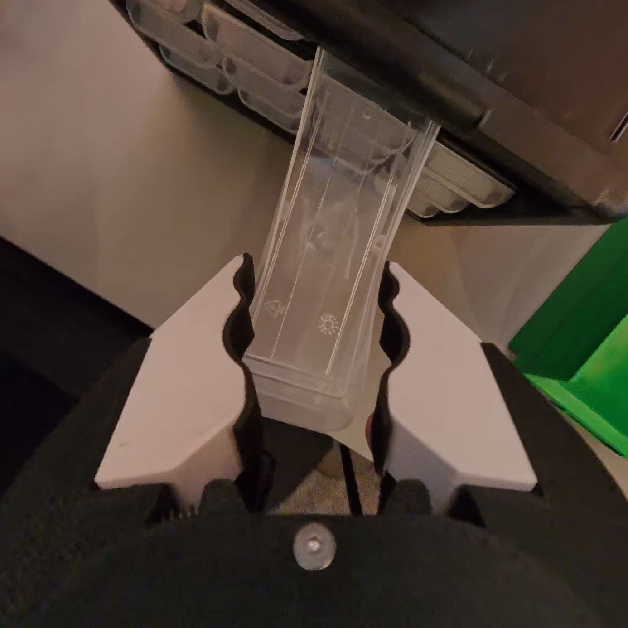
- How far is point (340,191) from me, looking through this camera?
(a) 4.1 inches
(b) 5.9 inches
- (b) 5.9 inches
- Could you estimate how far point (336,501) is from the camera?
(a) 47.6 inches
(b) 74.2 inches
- (a) 47.6 inches
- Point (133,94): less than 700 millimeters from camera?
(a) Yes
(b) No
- (a) Yes
